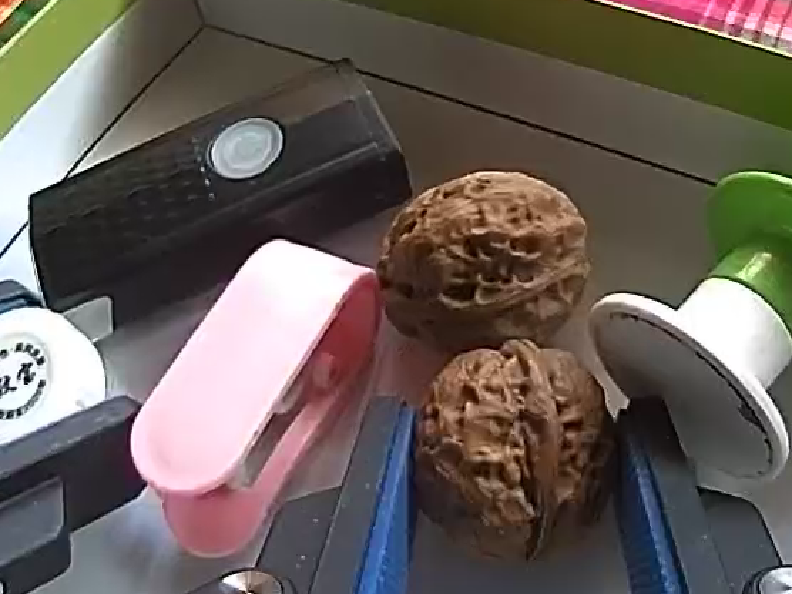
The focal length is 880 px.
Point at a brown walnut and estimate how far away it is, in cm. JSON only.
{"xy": [514, 462], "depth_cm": 10.4}
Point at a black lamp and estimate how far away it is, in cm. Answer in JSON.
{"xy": [215, 191], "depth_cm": 13.4}
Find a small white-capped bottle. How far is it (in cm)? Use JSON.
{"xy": [23, 383], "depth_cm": 11.4}
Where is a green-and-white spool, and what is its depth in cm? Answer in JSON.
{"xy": [742, 334], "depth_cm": 10.6}
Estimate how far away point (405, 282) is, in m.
0.12
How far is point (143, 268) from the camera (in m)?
0.13
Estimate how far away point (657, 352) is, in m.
0.11
